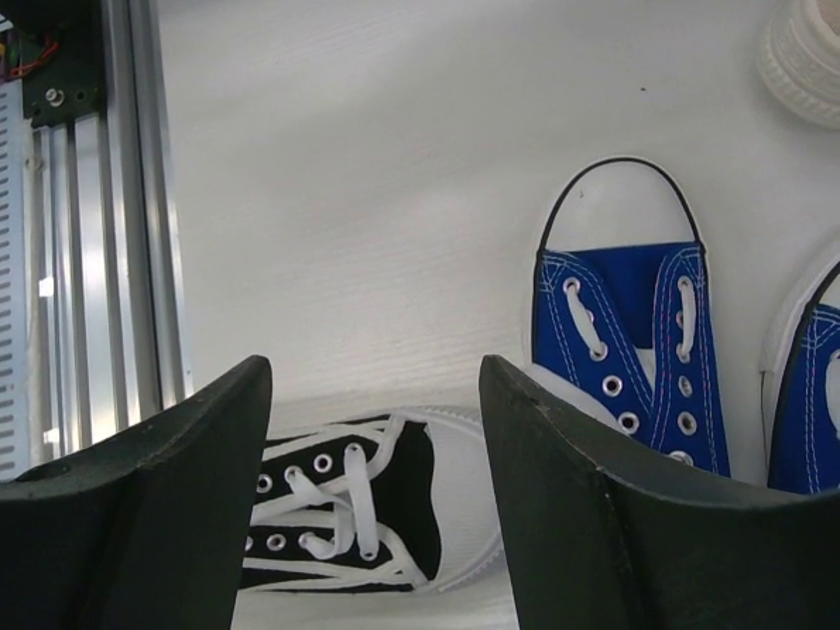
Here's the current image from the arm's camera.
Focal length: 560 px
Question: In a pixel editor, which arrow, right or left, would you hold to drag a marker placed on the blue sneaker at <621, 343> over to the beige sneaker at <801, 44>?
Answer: right

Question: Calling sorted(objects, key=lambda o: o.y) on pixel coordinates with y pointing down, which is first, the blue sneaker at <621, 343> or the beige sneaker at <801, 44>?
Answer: the beige sneaker

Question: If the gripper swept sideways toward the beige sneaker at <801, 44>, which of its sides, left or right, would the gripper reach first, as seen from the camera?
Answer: left

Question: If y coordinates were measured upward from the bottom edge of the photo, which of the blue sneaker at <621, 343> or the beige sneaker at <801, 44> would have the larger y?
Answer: the beige sneaker

